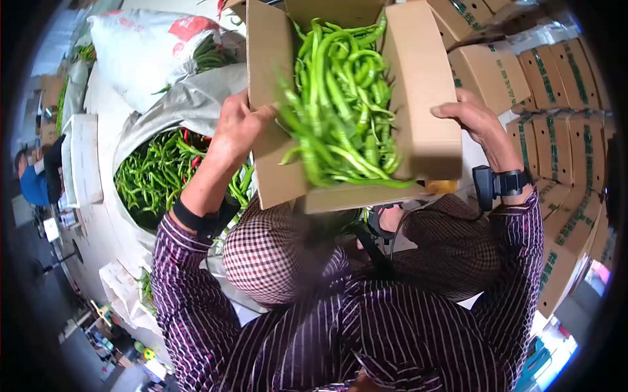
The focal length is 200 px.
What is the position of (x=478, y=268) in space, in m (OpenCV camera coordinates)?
(0.244, 0.125, 0.205)

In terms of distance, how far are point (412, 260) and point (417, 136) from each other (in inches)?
9.94

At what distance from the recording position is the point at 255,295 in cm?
22.9

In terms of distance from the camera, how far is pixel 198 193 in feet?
0.691

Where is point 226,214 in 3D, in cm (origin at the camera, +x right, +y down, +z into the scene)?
(-13.6, 4.6, 28.4)

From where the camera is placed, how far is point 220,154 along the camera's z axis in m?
0.213

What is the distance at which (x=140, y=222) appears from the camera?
521mm

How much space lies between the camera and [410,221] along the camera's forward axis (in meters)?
0.451

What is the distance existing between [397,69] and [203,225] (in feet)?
1.307

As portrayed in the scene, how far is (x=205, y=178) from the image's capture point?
21.2 centimetres

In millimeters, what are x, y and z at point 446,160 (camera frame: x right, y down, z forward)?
(213, -39, 275)

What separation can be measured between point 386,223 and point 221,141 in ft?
1.649

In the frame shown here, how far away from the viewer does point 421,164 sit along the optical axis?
0.299 metres

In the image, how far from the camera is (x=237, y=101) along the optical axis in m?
0.223

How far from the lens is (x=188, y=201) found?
21.0 cm
